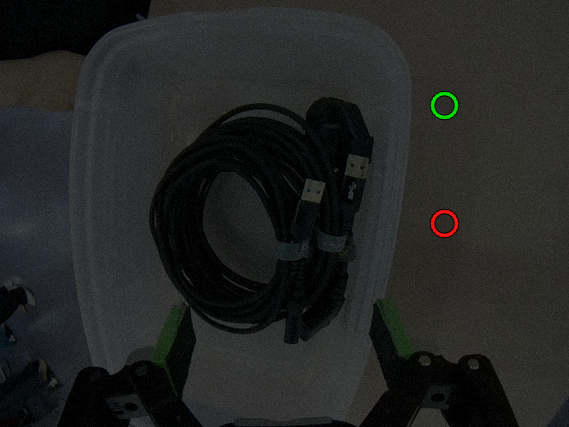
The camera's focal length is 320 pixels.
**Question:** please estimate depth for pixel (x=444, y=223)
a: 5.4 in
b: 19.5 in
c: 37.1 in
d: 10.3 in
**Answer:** d

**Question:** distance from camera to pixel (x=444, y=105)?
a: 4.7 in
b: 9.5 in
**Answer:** b

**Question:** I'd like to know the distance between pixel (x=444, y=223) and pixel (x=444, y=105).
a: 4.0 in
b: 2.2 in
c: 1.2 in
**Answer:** a

